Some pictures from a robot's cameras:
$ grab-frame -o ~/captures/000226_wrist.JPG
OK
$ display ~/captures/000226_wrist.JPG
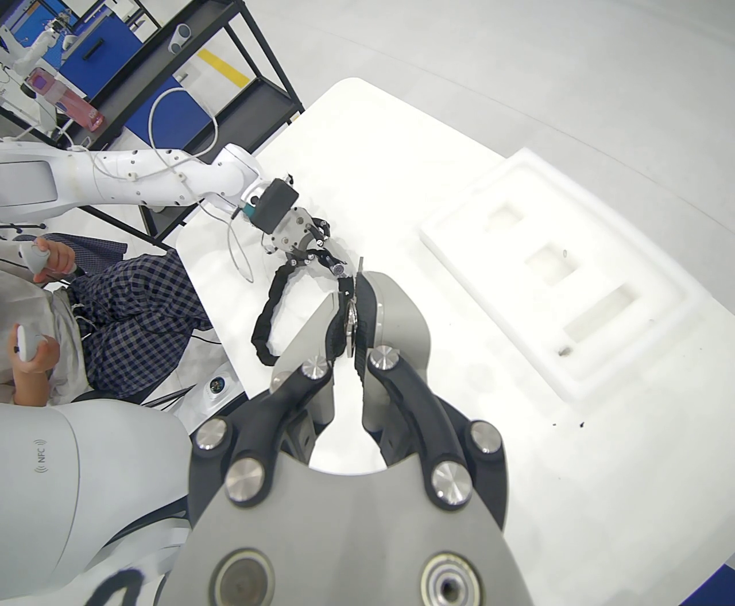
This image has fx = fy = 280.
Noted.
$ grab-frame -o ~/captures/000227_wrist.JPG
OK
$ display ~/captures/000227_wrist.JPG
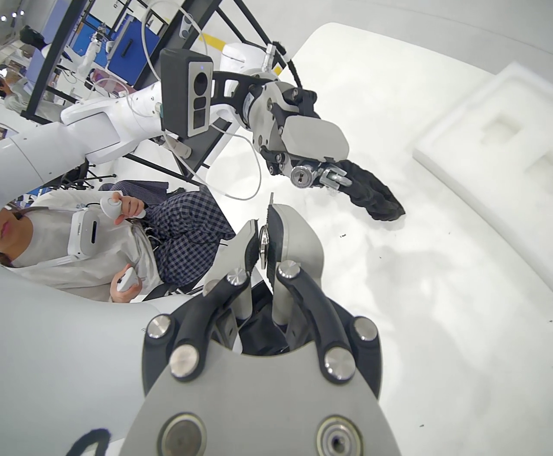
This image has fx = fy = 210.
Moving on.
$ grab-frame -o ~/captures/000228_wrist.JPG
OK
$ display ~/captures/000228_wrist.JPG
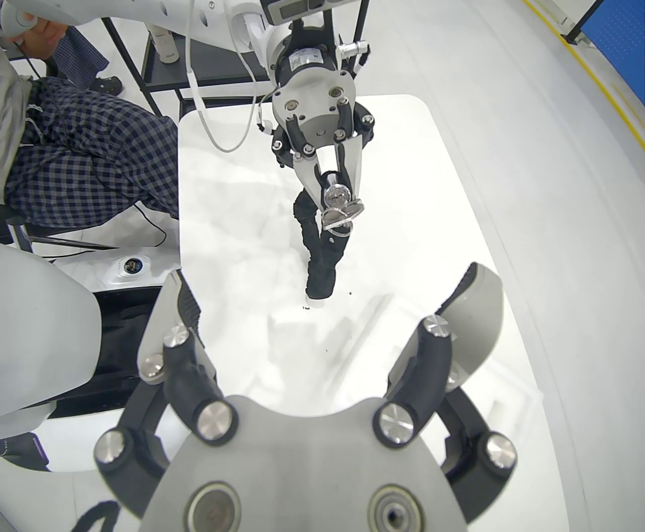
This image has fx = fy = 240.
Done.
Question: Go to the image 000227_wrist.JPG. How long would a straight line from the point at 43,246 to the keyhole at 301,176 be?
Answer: about 88.7 cm

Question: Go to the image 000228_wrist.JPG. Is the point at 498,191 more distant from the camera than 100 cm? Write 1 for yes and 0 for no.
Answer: 1

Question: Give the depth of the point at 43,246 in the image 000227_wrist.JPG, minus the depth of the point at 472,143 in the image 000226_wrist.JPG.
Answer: 14.4 cm

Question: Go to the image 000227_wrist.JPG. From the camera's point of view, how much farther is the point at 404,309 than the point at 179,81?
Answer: about 17.7 cm

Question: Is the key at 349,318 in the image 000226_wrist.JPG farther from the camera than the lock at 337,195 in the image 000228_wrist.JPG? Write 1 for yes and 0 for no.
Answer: 0

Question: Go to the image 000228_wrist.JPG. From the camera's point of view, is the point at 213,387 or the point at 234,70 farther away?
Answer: the point at 234,70

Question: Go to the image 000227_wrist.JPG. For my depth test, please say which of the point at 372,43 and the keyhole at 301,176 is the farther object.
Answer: the point at 372,43

